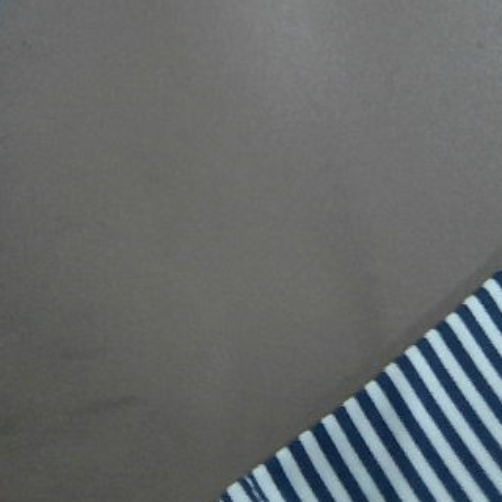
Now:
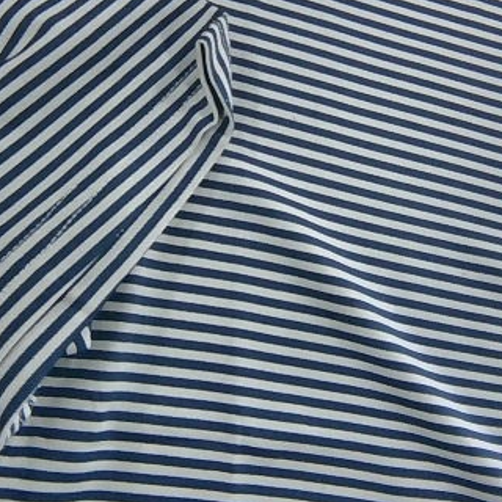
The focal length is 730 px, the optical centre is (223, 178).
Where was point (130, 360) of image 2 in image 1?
out of view
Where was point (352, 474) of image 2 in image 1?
out of view
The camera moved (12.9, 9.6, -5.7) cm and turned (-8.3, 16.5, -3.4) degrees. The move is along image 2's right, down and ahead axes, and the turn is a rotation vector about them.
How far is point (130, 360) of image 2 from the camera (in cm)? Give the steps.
Match in image 1: out of view, so can't triangulate
Depth ≈ 23.7 cm
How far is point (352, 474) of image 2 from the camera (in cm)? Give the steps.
Match in image 1: out of view, so can't triangulate
Depth ≈ 25.3 cm
